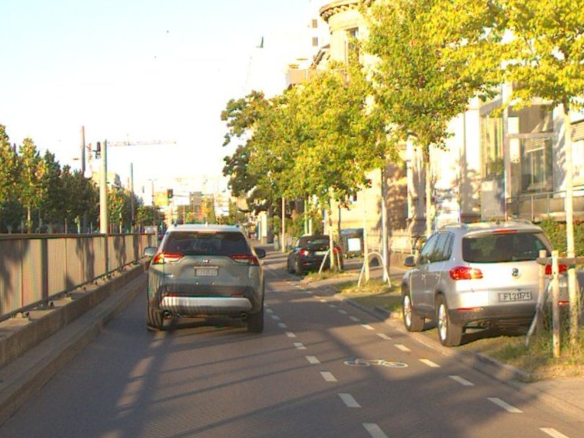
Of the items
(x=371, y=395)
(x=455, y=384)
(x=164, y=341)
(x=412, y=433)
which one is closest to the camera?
(x=412, y=433)

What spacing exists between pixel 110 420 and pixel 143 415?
0.41 metres

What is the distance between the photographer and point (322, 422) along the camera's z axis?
10.4 metres

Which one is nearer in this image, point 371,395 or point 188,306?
point 371,395

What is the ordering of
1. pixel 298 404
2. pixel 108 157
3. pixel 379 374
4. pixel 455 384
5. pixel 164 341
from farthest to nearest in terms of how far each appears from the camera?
1. pixel 108 157
2. pixel 164 341
3. pixel 379 374
4. pixel 455 384
5. pixel 298 404

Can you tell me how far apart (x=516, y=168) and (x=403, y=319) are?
17985 millimetres

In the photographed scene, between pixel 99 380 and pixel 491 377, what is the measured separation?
14.8ft

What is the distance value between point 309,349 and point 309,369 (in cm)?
287

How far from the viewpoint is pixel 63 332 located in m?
17.2

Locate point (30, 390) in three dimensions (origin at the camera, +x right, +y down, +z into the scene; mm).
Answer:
(-2405, 1504, 11430)

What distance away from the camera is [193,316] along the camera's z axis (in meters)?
18.9

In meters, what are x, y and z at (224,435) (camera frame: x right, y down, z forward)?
(-0.52, 1.60, 9.73)

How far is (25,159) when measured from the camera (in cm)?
6833

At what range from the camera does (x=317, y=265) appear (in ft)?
153

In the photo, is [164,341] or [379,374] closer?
[379,374]

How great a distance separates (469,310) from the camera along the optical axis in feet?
56.6

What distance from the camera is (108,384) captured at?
12.6m

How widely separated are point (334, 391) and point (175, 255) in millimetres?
6709

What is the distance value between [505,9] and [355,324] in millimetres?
8280

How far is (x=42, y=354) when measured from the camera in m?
14.0

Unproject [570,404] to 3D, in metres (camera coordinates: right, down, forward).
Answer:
(2.58, 1.64, 11.77)

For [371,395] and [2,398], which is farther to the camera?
[371,395]

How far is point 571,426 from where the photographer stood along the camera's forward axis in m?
10.6
